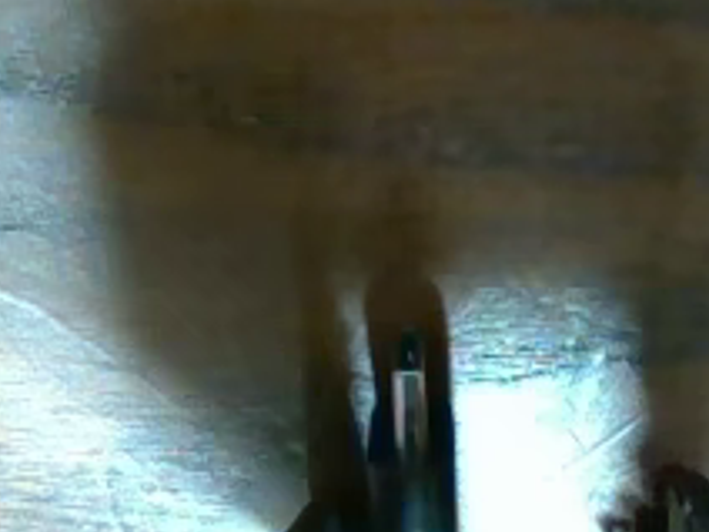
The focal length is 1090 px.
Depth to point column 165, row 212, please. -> 0.081 m
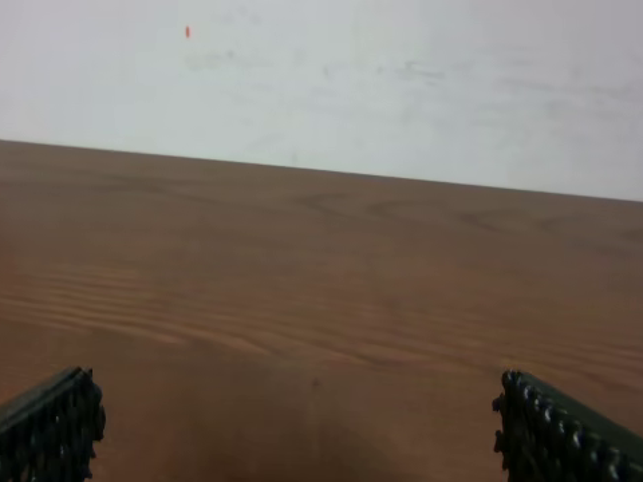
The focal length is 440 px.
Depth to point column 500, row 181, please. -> 0.595 m
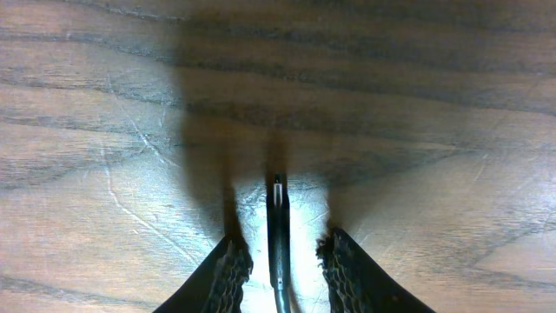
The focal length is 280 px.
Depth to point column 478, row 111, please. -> 0.074 m
